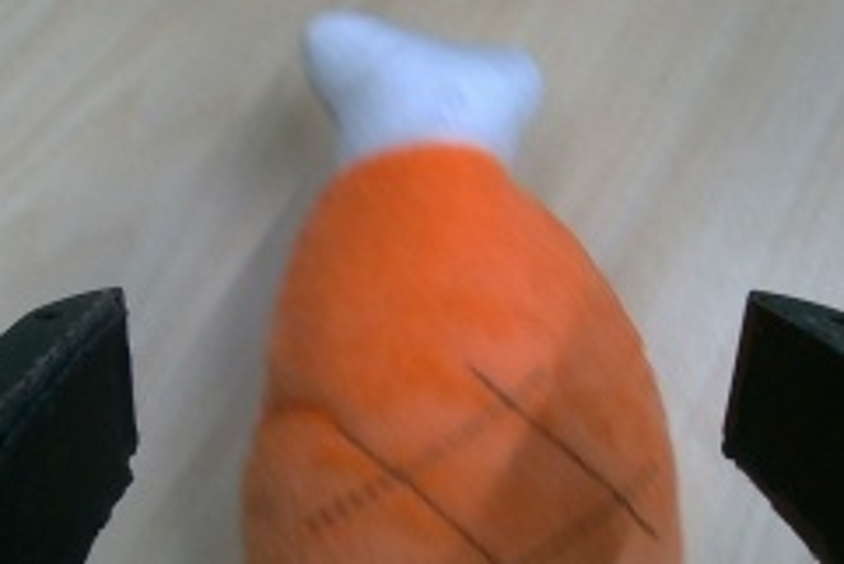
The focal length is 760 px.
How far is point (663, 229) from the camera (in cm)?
18.3
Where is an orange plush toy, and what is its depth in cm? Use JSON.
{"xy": [464, 544], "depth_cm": 11.0}
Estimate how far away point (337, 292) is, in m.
0.127
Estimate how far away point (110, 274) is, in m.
0.174
